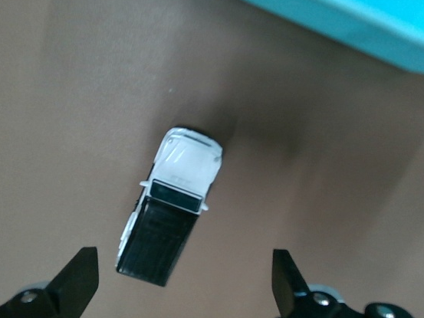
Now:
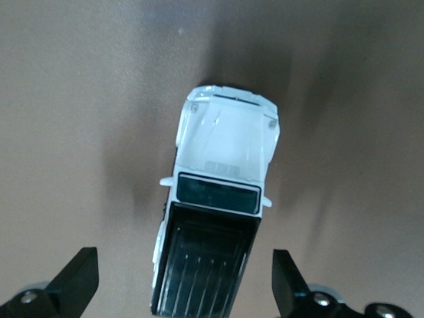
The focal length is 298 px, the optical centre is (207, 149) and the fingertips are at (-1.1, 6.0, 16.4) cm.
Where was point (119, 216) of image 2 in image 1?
[101, 204]
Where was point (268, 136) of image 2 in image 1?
[212, 166]
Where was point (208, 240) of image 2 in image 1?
[164, 224]
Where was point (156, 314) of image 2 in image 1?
[118, 272]
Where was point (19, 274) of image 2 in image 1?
[11, 237]
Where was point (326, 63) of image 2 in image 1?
[258, 128]
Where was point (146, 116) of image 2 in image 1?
[137, 138]
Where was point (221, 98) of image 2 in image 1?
[188, 138]
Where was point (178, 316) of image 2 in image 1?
[134, 275]
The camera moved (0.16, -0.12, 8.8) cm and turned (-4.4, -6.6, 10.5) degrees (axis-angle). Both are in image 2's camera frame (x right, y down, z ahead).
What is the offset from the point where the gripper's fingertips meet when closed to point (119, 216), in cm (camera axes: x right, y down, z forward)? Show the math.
In image 1: (101, 204)
Lens distortion: small
Corrected for the turn = (101, 204) rotated by (4.4, 6.6, -10.5) degrees = (148, 194)
Parallax in x = 148 - 119 = 29 px
Pixels from centre = 148 - 207 = -59 px
Depth = (focal length × move right - pixels from centre × move ahead) / parallax = (298 × 0.16 - (-59) × 8.8) / 29 = (47.68 - (-519.2)) / 29 = 566.88 / 29 = 19.5 cm
Right of the camera = (x - centre x) × depth / focal length = (119 - 207) × 19.5 / 298 = -5.8 cm
Down from the camera = (y - centre y) × depth / focal length = (216 - 149) × 19.5 / 298 = 4.4 cm
Offset = (right, down, depth) - fingertips = (-5.8, 4.4, 19.5) - (-1.1, 6.0, 16.4) = (-4.7, -1.6, 3.1) cm
Between the fingers? no
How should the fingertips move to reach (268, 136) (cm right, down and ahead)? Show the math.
In image 1: (212, 166)
Lens distortion: small
Corrected for the turn = (212, 166) rotated by (4.4, 6.6, -10.5) degrees = (247, 139)
Parallax in x = 247 - 268 = -21 px
Pixels from centre = 247 - 207 = 40 px
Depth = (focal length × move right - pixels from centre × move ahead) / parallax = (298 × 0.16 - 40 × 8.8) / (-21) = (47.68 - 352) / (-21) = -304.32 / (-21) = 14.5 cm
Right of the camera = (x - centre x) × depth / focal length = (268 - 207) × 14.5 / 298 = 3.0 cm
Down from the camera = (y - centre y) × depth / focal length = (136 - 149) × 14.5 / 298 = -0.6 cm
Offset = (right, down, depth) - fingertips = (3.0, -0.6, 14.5) - (-1.1, 6.0, 16.4) = (4.1, -6.6, -1.9) cm
Between the fingers? no
